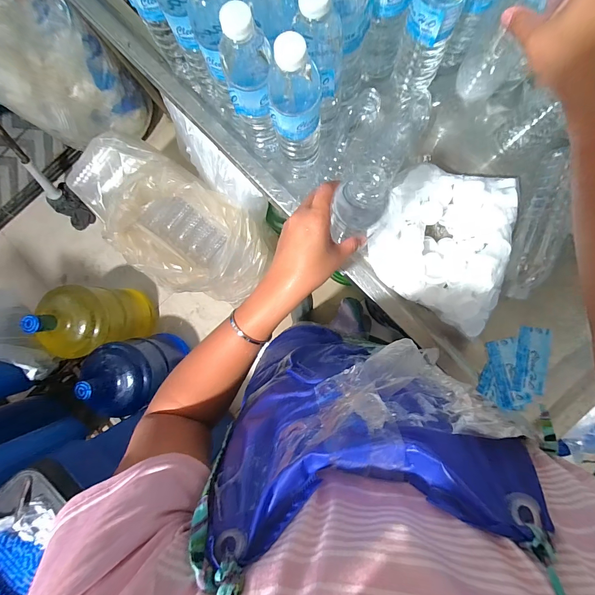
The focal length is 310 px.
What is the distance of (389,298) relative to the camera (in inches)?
18.34

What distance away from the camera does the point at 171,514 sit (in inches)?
7.66

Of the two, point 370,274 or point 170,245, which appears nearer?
point 370,274

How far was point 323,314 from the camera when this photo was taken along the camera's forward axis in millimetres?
1277

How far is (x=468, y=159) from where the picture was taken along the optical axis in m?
0.48

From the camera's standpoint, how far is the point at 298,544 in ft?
0.53

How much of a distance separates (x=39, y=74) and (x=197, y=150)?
658 millimetres

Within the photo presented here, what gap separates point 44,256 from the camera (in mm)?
1451

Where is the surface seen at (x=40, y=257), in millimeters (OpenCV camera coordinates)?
(-1183, -183, 1452)

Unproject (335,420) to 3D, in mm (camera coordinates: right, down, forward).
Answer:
(26, 85, 209)

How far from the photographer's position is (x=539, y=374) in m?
0.45

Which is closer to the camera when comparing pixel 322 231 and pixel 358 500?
pixel 358 500

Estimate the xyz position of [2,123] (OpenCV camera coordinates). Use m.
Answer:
(-1.361, -0.808, 1.463)

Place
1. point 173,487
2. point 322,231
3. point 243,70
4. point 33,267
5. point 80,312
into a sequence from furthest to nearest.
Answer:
point 33,267
point 80,312
point 243,70
point 322,231
point 173,487

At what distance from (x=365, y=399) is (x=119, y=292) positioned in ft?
3.98

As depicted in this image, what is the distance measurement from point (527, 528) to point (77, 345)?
128.7 centimetres

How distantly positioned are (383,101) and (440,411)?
471mm

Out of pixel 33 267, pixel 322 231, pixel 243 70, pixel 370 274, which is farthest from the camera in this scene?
pixel 33 267

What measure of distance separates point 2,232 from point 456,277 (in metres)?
1.94

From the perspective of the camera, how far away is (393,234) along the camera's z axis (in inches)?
17.41

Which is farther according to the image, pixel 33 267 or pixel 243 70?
pixel 33 267

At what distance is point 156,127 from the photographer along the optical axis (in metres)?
1.42

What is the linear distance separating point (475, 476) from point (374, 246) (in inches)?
13.03
